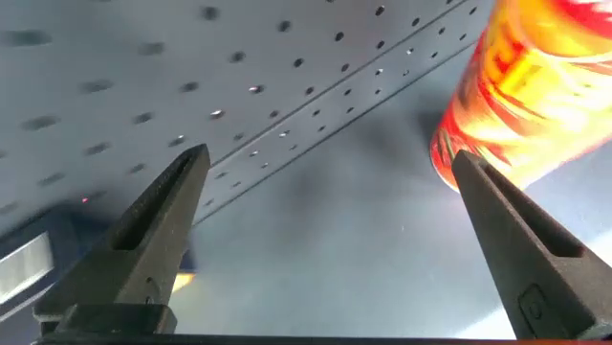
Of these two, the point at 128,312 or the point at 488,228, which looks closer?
the point at 128,312

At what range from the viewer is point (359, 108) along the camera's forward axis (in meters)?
0.225

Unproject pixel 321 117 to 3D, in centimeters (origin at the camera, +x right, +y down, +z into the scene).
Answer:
(1.0, -3.9, 20.8)

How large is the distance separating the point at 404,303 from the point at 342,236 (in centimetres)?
5.6

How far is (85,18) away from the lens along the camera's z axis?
0.302ft

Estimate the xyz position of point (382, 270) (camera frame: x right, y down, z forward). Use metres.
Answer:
(0.048, 0.061, 0.199)

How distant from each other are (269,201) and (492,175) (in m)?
0.155

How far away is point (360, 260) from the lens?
0.203m

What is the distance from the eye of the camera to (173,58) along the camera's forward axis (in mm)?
118

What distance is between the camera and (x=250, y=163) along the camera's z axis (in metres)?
0.207

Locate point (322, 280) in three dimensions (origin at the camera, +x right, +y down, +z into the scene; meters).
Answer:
(0.010, 0.069, 0.204)

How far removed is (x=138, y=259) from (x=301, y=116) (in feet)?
0.454

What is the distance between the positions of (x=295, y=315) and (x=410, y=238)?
90 mm

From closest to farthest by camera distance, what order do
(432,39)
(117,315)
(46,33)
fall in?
(117,315) < (46,33) < (432,39)

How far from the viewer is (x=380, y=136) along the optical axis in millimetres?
227

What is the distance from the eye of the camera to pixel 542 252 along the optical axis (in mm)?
77

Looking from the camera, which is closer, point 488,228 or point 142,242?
point 142,242

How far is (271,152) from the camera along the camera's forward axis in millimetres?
210

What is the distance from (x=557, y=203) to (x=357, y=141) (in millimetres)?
141

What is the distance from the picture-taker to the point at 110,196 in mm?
160

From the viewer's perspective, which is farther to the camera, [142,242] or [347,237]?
[347,237]

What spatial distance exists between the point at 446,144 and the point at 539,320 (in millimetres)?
117

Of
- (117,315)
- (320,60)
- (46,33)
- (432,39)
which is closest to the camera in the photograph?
(117,315)
